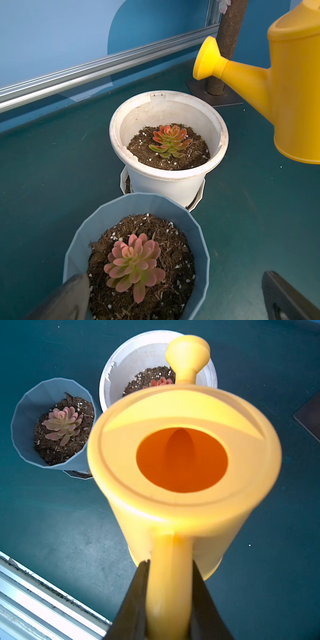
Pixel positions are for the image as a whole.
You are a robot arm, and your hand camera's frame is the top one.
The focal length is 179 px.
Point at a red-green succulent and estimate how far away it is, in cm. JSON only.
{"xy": [169, 141], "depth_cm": 27.3}
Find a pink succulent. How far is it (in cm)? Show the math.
Location: (134, 263)
Opposite edges: (111, 251), (162, 280)
Apparent span = sqrt((162 - 111)^2 + (280 - 251)^2) = 59 px
Real span: about 6.2 cm
Depth = focal length * real span / apparent span = 179 * 6.2 / 59 = 18.8 cm
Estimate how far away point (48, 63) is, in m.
0.402
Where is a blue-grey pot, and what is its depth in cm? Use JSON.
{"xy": [100, 218], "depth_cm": 20.1}
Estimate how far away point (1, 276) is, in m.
0.256
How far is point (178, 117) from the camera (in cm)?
31.5
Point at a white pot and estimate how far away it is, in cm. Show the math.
Location: (167, 183)
Opposite edges: (109, 131), (221, 159)
Apparent span = sqrt((221 - 109)^2 + (159 - 131)^2) = 115 px
Real span: about 14.9 cm
Depth = focal length * real span / apparent span = 179 * 14.9 / 115 = 23.2 cm
